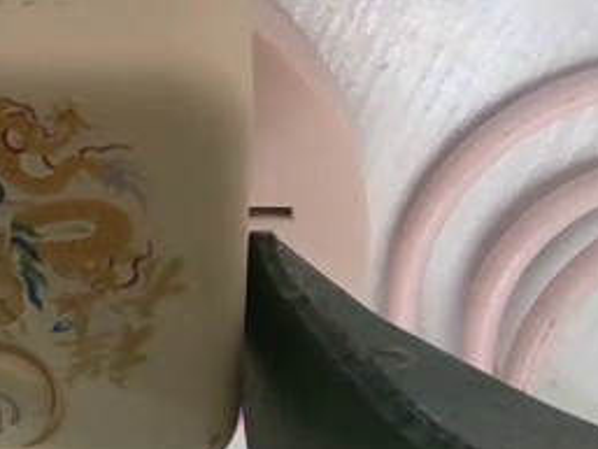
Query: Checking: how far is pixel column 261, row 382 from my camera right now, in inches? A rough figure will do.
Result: 5 in
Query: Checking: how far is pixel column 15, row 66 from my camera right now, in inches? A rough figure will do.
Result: 4 in
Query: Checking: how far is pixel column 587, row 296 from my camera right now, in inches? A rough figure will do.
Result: 10 in
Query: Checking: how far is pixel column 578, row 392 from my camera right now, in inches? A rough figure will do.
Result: 10 in
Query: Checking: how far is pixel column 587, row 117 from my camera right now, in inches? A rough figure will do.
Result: 9 in
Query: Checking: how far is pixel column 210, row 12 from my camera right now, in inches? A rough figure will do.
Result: 5 in
